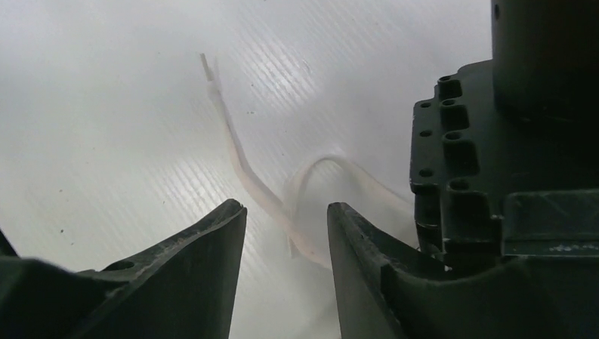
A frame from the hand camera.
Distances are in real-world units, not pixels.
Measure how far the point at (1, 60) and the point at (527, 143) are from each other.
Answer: They're about 32 centimetres apart.
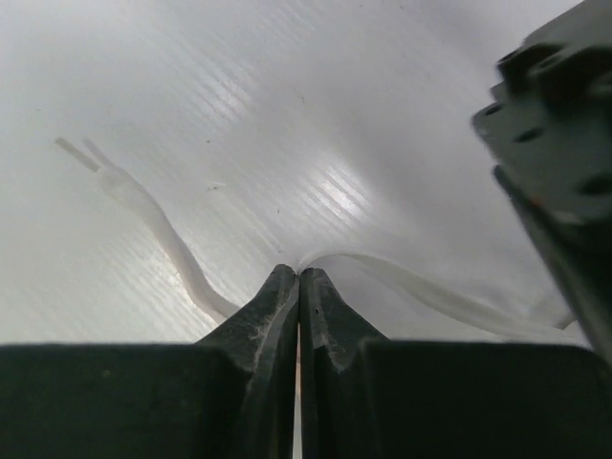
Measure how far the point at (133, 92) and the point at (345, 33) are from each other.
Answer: They're about 9 centimetres apart.
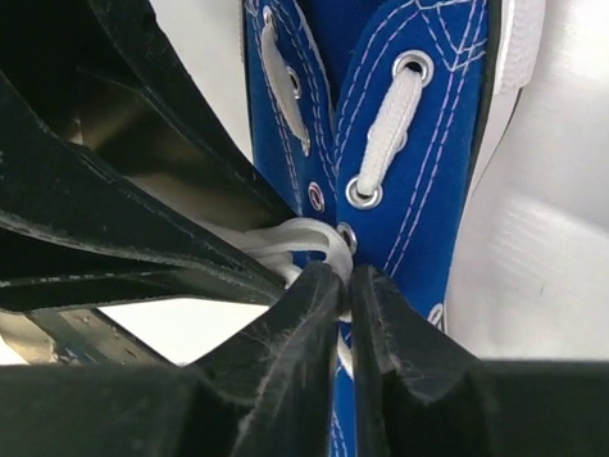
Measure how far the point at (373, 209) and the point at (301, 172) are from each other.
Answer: They're about 3 centimetres apart.
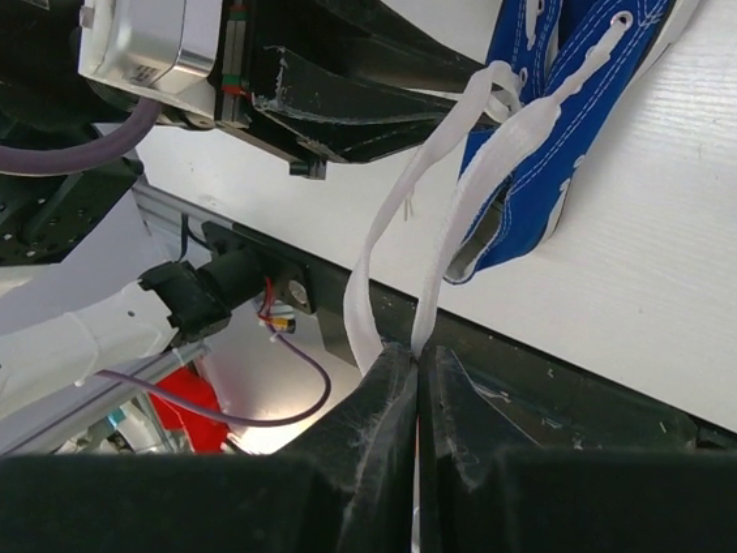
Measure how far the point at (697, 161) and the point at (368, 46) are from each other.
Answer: They're about 19 centimetres apart.
